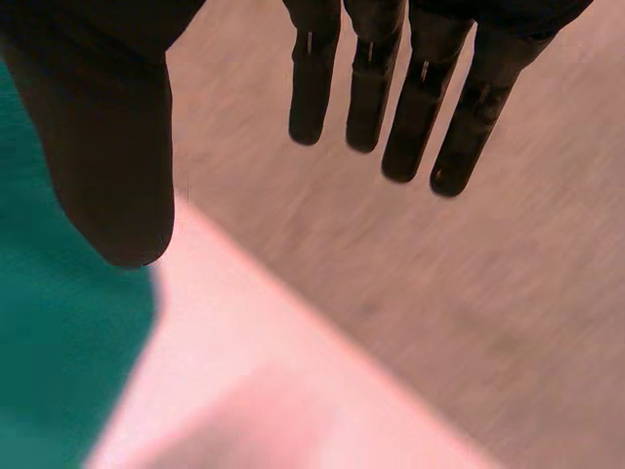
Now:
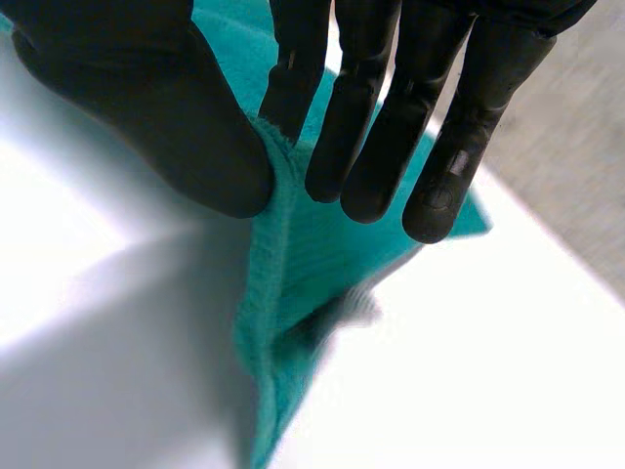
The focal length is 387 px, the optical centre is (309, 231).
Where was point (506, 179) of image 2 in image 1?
[379, 361]
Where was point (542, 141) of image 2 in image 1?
[402, 323]
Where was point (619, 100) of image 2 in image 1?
[454, 285]
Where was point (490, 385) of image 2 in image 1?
out of view
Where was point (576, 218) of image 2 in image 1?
[451, 397]
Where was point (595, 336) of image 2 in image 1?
out of view
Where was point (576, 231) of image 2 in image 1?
[454, 410]
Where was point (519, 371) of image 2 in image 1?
out of view
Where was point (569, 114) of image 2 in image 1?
[419, 298]
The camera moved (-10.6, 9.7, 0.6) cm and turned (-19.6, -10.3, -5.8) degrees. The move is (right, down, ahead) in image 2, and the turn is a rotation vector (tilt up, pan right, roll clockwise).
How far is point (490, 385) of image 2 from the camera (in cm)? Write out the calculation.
In image 1: out of view, so can't triangulate
Estimated depth ≈ 28.7 cm
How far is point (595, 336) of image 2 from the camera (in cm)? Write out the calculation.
In image 1: out of view, so can't triangulate
Estimated depth ≈ 44.3 cm
